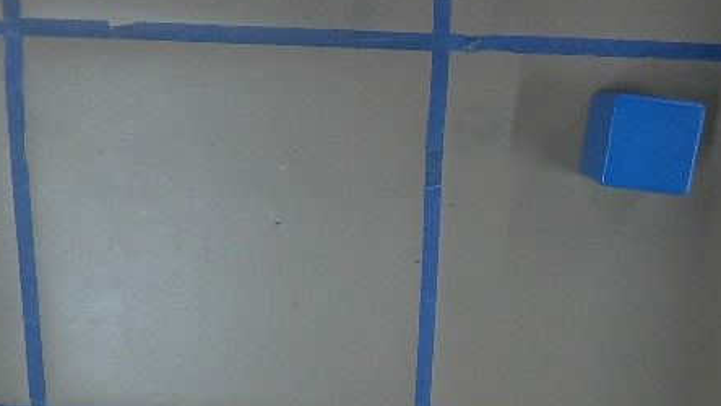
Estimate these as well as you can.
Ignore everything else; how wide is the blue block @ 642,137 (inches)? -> 2.4in
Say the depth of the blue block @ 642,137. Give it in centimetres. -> 40.3cm
